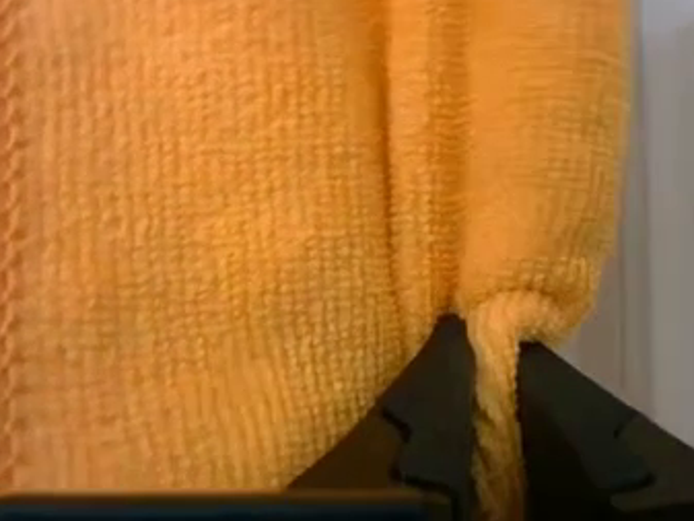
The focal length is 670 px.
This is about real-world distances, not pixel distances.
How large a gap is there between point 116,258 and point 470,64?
0.067 meters

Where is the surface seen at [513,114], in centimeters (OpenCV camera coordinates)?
(2.7, -2.4, 10.6)

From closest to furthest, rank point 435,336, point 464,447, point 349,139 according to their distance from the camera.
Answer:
1. point 464,447
2. point 435,336
3. point 349,139

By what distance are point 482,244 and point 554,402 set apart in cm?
3.4

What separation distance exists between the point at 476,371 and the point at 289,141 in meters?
0.053

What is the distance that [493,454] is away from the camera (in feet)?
0.270

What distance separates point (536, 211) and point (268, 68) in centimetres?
5.2

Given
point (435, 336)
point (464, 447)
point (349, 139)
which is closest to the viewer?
point (464, 447)

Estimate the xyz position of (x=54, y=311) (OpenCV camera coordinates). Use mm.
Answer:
(-42, 7, 102)

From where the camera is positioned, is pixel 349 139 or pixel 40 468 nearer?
pixel 40 468

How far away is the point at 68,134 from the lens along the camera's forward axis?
0.108 metres

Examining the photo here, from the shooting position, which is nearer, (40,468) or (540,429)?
(540,429)

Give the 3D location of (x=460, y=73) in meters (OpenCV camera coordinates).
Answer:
(0.020, -0.033, 0.115)

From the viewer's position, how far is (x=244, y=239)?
0.112 meters

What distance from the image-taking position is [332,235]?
11.5 cm

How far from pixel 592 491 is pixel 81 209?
84 mm

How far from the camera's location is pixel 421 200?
4.39 inches

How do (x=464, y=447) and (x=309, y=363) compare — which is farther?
(x=309, y=363)

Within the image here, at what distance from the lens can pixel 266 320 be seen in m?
0.111

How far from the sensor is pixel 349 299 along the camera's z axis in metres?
0.113

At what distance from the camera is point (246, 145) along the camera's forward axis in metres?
0.115

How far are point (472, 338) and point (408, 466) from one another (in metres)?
0.036

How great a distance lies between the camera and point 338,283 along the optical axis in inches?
4.47
